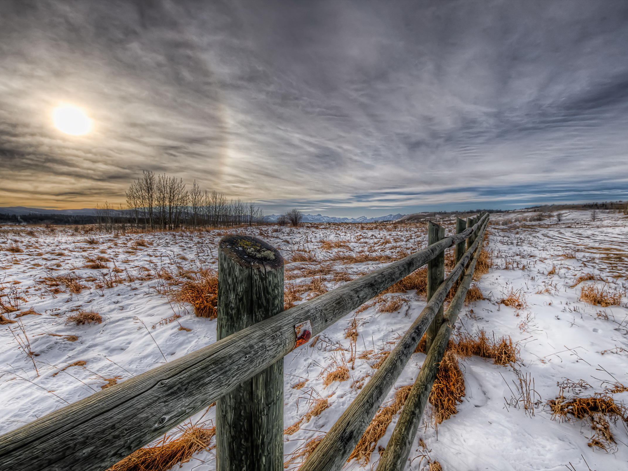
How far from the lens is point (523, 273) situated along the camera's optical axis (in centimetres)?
615

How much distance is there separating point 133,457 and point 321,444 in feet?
6.36

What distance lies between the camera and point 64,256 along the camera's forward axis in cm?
1066

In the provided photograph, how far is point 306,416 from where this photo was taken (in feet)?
8.52

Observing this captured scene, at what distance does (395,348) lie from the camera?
76.2 inches

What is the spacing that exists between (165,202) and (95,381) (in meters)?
40.4

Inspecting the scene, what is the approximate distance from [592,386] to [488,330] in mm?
1286

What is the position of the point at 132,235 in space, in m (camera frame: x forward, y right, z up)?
(17.68, -11.85, -0.08)

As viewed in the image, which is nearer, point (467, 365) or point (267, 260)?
point (267, 260)

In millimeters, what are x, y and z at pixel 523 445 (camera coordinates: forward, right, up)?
(2004, 1684, -1686)

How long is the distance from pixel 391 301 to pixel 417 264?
106 inches

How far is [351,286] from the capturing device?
154 centimetres

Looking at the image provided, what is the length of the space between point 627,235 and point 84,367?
68.2 ft

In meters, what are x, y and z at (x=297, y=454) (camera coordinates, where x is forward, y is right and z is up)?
(2.17, -0.13, -1.83)

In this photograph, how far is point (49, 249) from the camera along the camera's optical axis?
12.5 metres

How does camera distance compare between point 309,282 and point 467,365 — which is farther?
point 309,282

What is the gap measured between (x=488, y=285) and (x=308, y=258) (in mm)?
6250

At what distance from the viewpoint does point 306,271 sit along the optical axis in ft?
26.3

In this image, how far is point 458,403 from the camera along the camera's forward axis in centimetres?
248

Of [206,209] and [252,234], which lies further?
[206,209]

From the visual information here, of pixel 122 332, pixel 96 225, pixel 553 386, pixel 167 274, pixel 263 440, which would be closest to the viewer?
pixel 263 440

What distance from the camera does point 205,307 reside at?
488 centimetres

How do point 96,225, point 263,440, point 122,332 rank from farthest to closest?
point 96,225 > point 122,332 > point 263,440
